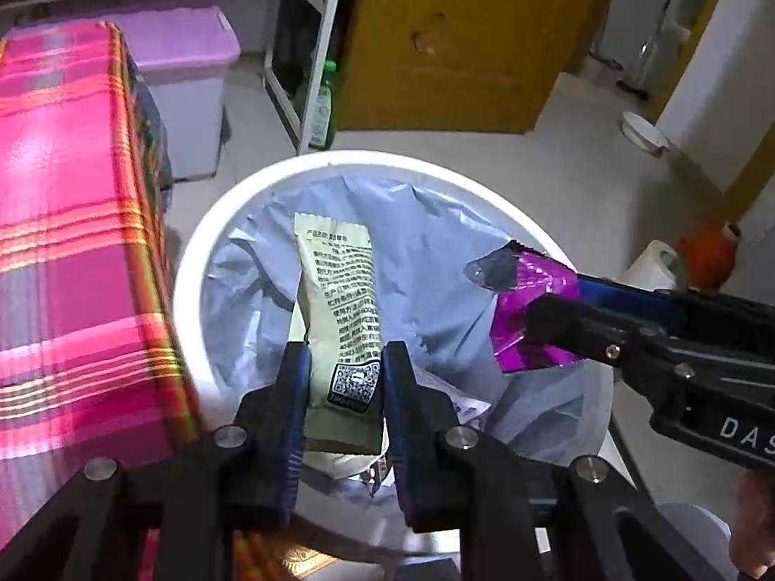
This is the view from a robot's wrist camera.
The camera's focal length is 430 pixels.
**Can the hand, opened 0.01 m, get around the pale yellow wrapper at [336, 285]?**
no

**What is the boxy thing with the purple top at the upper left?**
A lidded storage box

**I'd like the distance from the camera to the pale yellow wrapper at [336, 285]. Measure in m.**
0.134

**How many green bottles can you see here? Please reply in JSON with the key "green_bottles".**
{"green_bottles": 1}

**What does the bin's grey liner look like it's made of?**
It seems to be made of thin plastic.

